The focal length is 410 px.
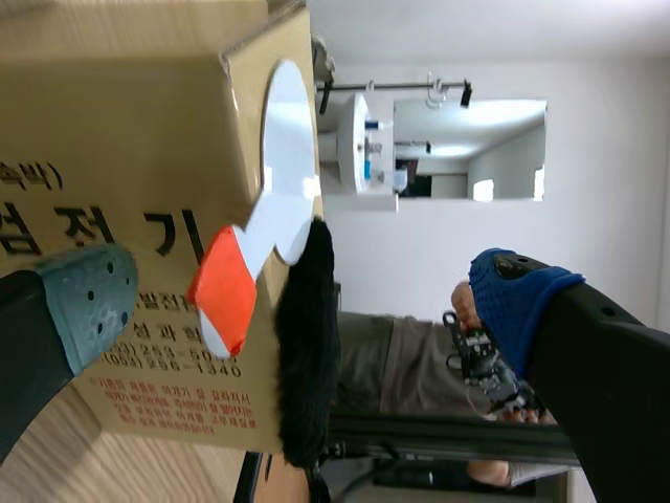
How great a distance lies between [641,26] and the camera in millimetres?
1838

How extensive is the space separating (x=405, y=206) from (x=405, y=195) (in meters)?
0.12

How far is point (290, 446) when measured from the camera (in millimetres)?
170

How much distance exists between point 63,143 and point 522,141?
8.859 ft

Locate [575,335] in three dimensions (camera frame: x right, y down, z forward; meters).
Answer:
(0.044, 0.016, 0.077)

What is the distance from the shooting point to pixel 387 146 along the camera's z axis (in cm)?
242.1

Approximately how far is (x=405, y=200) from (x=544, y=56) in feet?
3.49

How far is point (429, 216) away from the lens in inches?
96.45

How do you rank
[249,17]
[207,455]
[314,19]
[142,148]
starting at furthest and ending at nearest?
[314,19] > [207,455] > [249,17] > [142,148]

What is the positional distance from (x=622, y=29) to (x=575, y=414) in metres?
2.44

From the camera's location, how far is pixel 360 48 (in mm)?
2145

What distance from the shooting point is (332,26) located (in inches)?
75.57

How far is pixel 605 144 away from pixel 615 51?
1.534 ft

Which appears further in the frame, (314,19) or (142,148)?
(314,19)

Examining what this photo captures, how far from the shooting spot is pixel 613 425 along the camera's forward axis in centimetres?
6.8

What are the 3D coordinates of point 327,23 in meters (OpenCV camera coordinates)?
(-0.066, -1.053, 1.897)

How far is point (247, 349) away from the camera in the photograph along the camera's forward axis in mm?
146

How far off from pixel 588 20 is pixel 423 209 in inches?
46.73

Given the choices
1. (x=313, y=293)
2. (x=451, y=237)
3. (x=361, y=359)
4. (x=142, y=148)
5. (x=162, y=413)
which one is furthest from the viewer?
(x=451, y=237)

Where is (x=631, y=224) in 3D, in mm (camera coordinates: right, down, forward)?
(1624, -137, 2261)

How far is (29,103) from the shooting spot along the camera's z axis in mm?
100

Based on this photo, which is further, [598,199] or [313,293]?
[598,199]

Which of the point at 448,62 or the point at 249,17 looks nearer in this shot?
the point at 249,17
